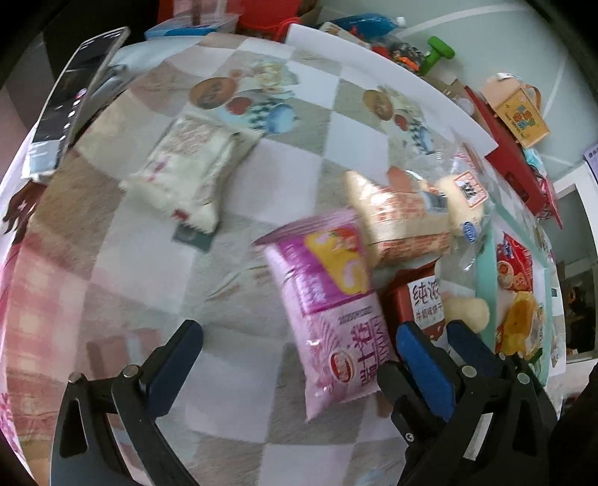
I want to know how far the point at [444, 119] is from the camera. Answer in a sentence.
In camera coordinates, the point at [444, 119] has a depth of 26.6 cm.
farther from camera: the point at [449, 293] or the point at [265, 420]? Answer in a sentence.
Given the point at [449, 293] and the point at [265, 420], the farther one from the lens is the point at [449, 293].
Could you tell me how far apart the point at [338, 247] and the point at [444, 119] really are? Answer in a sentence.
The point at [444, 119] lies at a distance from the point at [338, 247] of about 34.7 cm.
I want to know how far the point at [220, 220] is from the camera. Answer in a sentence.
Relative to the camera, the point at [220, 220] sits at a depth of 13.0 cm.
In this picture, how far from the camera is the point at [481, 218]? Answer in a sentence.
Relative to the camera, the point at [481, 218] sits at a depth of 15.4 cm.
Camera-to-point at [338, 247] range? Answer in a sentence.
The photo places the point at [338, 247] at a depth of 10.9 cm.
